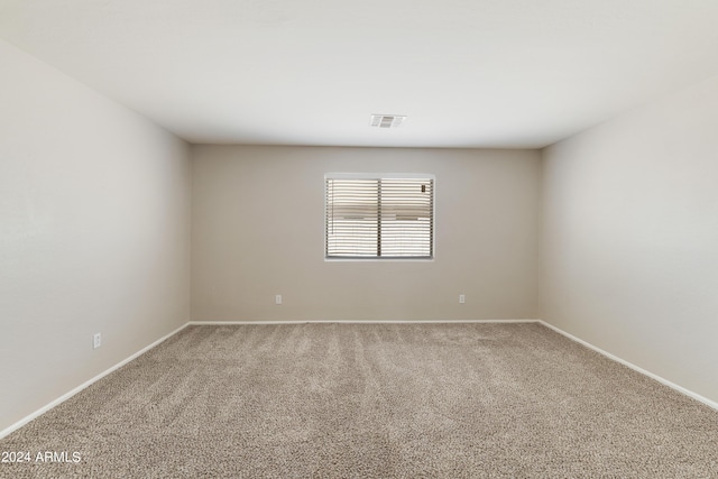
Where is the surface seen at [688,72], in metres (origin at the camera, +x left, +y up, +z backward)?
(-2.29, 1.16, -2.35)

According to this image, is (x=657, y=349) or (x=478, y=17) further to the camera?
(x=657, y=349)

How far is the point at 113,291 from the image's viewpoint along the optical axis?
3008mm

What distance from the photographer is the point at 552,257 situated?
4.36 meters

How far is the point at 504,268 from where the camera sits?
4.64 m

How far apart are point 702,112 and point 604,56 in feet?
3.59

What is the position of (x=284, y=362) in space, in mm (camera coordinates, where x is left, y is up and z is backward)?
(704, -1164, -3191)

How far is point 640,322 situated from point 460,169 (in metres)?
2.58

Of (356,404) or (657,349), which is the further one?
(657,349)

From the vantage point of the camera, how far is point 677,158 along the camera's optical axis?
2.71m

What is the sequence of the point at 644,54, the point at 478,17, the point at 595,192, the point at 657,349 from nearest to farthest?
the point at 478,17, the point at 644,54, the point at 657,349, the point at 595,192

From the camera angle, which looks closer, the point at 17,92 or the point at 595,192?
the point at 17,92

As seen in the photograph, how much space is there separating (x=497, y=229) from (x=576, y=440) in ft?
9.83

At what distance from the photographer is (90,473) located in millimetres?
1715

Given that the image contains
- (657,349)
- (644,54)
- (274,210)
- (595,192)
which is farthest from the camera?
(274,210)

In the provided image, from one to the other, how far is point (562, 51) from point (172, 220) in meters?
4.08

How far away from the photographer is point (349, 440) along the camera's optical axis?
199cm

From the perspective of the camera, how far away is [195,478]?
1.68 meters

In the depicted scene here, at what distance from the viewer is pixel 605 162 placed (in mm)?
3447

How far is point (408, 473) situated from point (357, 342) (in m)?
2.07

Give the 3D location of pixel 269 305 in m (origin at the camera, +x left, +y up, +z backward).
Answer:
(1.19, -0.89, -4.52)

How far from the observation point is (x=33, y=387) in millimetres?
2221

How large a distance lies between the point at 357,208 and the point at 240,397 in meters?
2.84
